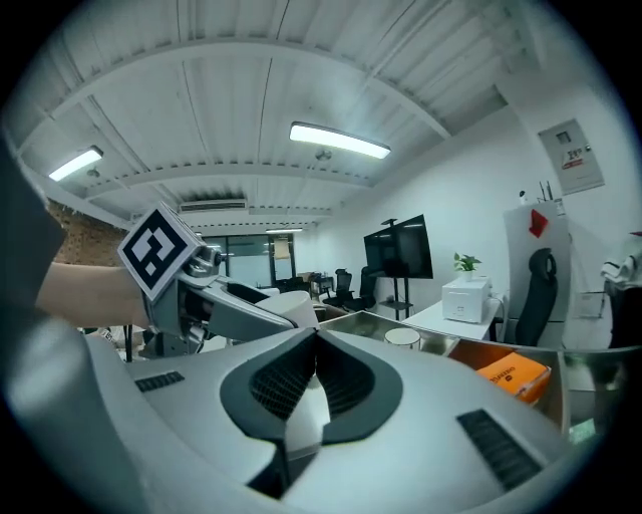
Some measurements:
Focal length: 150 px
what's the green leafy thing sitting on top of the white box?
a small plant
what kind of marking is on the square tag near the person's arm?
it has a black and white blocky pattern, like a fiducial marker.
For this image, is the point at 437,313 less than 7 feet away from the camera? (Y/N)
Y
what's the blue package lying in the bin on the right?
it's orange, not blue
